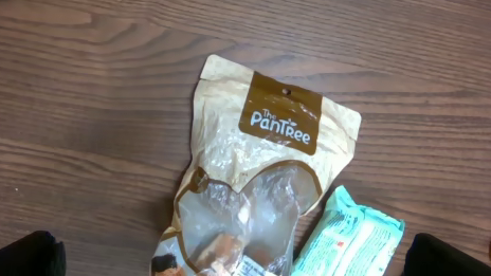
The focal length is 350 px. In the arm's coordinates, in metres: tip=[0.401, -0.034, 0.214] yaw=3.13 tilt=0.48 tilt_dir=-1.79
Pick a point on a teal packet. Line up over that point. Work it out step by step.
Teal packet: at (342, 262)
Going straight down, the gripper lands at: (199, 173)
Gap right in the image ≈ 0.127 m
Gap up in the image ≈ -0.081 m
Image right, in the arm's axes = (cos(yaw), sin(yaw)) = (cos(3.13), sin(3.13)) = (-1.000, 0.012)
Image up, in the arm's axes = (-sin(yaw), cos(yaw)) = (-0.012, -1.000)
Move = gap right · image right + gap up · image up = 0.127 · (-1.000, 0.012) + (-0.081) · (-0.012, -1.000) = (-0.126, 0.083) m
New position = tip + move = (0.401, -0.034) + (-0.126, 0.083) = (0.275, 0.049) m
Length of the move = √((-0.126)² + 0.083²) = 0.151 m
Lined up before moving (within 0.02 m)? 0.151 ≥ 0.02, so no
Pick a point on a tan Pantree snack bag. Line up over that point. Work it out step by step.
Tan Pantree snack bag: at (273, 135)
Going straight down, the gripper lands at: (199, 173)
Gap right in the image ≈ 0.061 m
Gap up in the image ≈ 0.032 m
Image right, in the arm's axes = (cos(yaw), sin(yaw)) = (cos(3.13), sin(3.13)) = (-1.000, 0.012)
Image up, in the arm's axes = (-sin(yaw), cos(yaw)) = (-0.012, -1.000)
Move = gap right · image right + gap up · image up = 0.061 · (-1.000, 0.012) + 0.032 · (-0.012, -1.000) = (-0.061, -0.031) m
New position = tip + move = (0.401, -0.034) + (-0.061, -0.031) = (0.340, -0.065) m
Length of the move = √((-0.061)² + (-0.031)²) = 0.068 m
Lined up before moving (within 0.02 m)? 0.068 ≥ 0.02, so no
